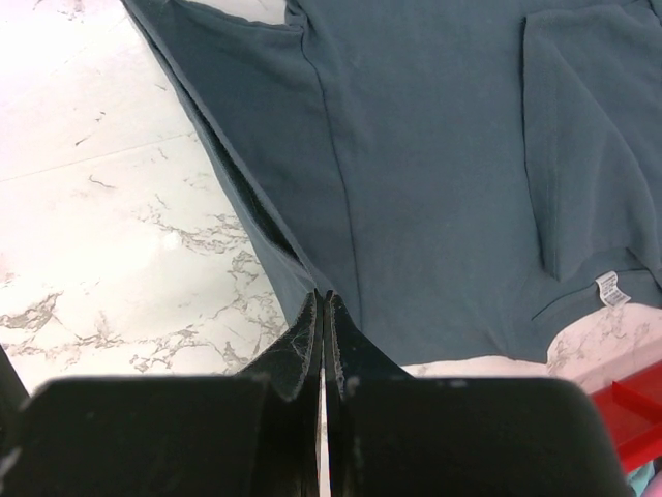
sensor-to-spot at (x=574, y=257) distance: 30 cm
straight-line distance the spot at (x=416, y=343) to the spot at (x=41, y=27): 29 cm
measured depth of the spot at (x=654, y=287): 37 cm
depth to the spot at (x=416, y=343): 30 cm
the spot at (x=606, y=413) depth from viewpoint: 36 cm
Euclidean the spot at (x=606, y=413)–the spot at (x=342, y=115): 35 cm
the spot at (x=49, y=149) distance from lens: 21 cm
